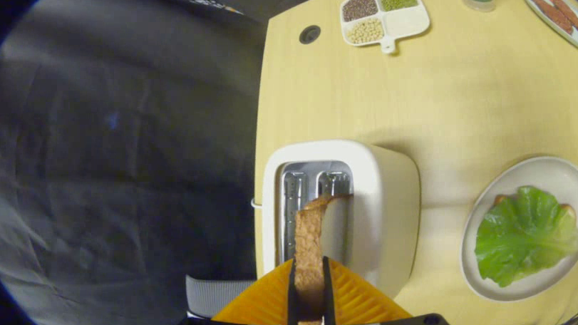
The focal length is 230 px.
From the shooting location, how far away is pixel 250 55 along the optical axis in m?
0.618

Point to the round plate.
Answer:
(554,173)

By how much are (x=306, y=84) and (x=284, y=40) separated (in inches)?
7.17

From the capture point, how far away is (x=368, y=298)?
3.49 inches

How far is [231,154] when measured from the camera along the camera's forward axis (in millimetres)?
641

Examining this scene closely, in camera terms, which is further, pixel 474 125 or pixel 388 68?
pixel 388 68

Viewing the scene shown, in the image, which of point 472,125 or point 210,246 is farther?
point 210,246

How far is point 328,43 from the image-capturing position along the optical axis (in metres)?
0.405

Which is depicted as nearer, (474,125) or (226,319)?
(226,319)

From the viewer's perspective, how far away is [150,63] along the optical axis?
0.450 metres

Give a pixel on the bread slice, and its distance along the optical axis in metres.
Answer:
(311, 229), 0.127 metres

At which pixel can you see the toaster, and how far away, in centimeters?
[383,207], 14.9 centimeters

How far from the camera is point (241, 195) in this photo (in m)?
0.674

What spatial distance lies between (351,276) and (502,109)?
0.988 feet

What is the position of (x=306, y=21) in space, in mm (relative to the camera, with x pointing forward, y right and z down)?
(452, 30, -378)

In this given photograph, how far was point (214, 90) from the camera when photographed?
0.582 metres

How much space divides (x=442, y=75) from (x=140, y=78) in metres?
0.613

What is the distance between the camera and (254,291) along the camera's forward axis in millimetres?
102

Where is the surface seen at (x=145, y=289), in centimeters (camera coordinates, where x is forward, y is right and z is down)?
(47.3, -42.6, 39.6)

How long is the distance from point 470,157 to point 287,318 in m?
0.292
